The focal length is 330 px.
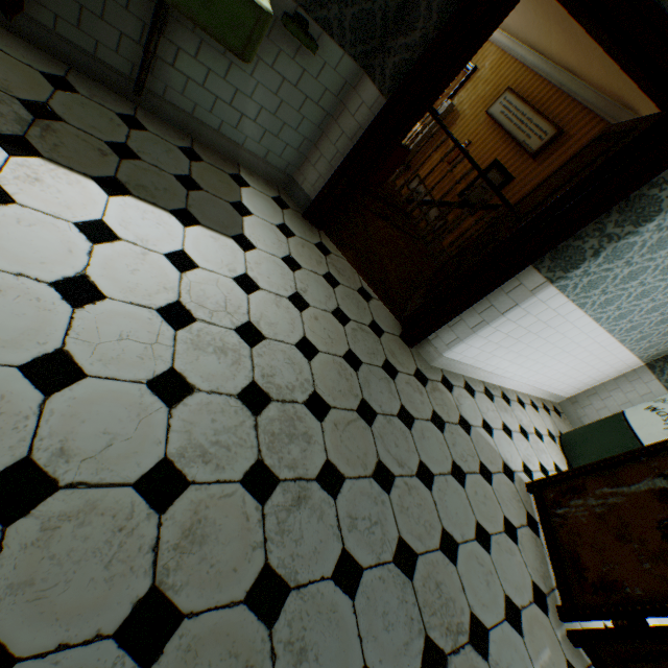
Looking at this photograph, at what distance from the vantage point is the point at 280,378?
192 centimetres

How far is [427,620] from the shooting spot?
1.64m

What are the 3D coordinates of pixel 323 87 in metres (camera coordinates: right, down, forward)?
(-0.09, -1.99, 2.69)

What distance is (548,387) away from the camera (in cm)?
453

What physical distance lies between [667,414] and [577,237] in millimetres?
2598

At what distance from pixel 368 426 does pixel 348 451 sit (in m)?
0.28

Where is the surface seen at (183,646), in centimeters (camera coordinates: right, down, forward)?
(-47, 98, 105)

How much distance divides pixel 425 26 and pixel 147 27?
190 cm

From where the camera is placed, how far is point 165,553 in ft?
3.77

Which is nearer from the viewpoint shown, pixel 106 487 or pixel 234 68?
pixel 106 487

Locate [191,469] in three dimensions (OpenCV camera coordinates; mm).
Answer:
(-577, 547, 1352)

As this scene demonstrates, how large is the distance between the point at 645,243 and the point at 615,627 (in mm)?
2499

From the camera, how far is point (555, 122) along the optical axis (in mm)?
6254

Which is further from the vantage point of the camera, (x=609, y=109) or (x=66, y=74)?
(x=609, y=109)

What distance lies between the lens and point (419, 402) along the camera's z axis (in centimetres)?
271

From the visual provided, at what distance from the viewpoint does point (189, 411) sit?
148 cm

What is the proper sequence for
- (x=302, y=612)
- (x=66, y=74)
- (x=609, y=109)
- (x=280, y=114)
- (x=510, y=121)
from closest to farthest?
(x=302, y=612) → (x=66, y=74) → (x=280, y=114) → (x=609, y=109) → (x=510, y=121)

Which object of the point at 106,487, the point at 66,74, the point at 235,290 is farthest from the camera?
the point at 66,74

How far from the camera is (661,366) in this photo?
14.4ft

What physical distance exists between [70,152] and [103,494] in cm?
186

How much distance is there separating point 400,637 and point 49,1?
400cm

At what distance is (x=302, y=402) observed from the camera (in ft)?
6.31

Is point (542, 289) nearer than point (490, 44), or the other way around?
point (542, 289)
